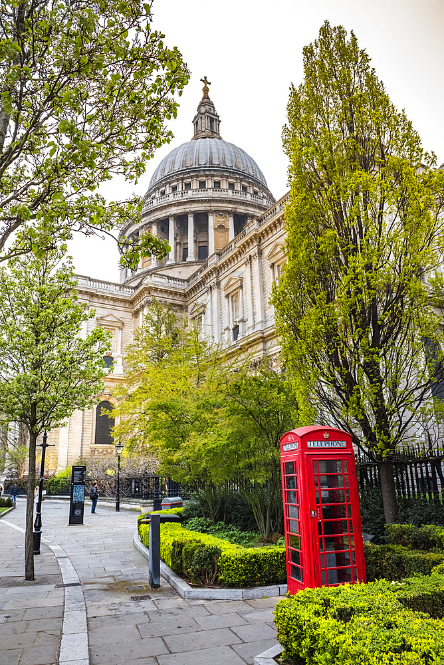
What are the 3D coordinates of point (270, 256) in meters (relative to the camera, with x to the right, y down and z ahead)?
(3.22, -5.09, 32.41)

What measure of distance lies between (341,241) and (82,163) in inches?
200

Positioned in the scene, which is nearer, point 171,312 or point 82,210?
point 82,210

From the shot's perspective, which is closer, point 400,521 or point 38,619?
point 38,619

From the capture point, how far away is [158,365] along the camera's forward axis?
66.0ft

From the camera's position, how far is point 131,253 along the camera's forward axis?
6172mm

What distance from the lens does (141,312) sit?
44906 millimetres

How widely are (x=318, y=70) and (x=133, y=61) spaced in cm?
561

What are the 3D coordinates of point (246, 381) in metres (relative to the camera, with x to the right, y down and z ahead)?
(0.52, 1.05, 10.43)

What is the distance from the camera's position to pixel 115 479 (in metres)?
29.8

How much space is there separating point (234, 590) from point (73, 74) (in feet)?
24.1

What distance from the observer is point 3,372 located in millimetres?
11312

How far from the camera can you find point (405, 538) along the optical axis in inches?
286

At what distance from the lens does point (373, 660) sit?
10.8 ft

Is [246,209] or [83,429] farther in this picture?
[246,209]

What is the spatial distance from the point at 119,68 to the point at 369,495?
8827 millimetres

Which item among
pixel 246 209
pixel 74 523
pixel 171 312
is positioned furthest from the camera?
pixel 246 209

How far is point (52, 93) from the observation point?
5.72m

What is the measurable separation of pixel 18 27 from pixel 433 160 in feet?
23.7

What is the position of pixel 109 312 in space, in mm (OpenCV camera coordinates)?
(-10668, -1920, 45906)

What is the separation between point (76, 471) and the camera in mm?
19719

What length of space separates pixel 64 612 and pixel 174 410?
5.98 metres

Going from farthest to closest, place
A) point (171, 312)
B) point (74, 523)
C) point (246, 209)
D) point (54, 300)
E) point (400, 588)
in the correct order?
point (246, 209)
point (171, 312)
point (74, 523)
point (54, 300)
point (400, 588)
